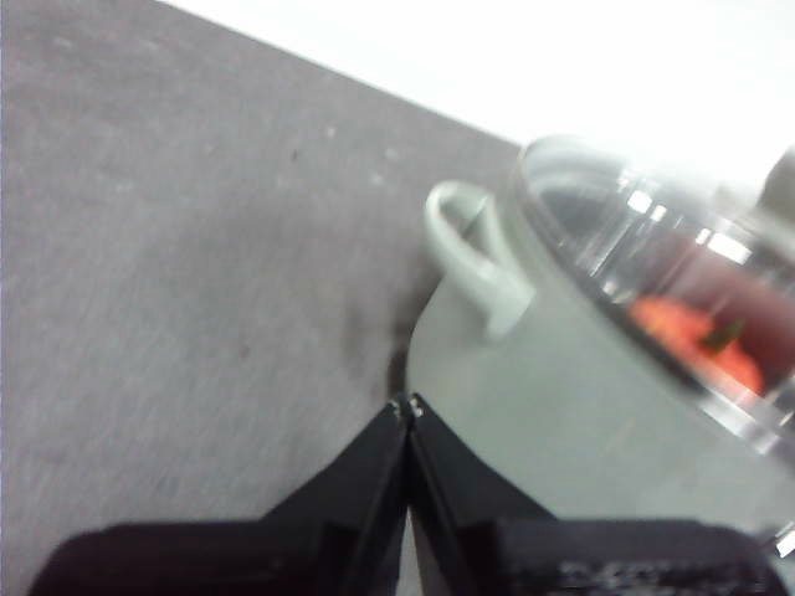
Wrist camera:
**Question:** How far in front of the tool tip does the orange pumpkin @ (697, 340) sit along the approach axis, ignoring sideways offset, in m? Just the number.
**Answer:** 0.160

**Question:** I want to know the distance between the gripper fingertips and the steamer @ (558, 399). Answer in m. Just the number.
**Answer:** 0.091

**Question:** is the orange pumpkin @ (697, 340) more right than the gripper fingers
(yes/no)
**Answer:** yes

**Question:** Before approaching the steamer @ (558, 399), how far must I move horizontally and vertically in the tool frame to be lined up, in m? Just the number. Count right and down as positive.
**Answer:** 0.055, 0.034

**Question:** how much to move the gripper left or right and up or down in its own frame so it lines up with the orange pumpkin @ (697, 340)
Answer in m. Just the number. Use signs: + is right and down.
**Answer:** 0.155, 0.055

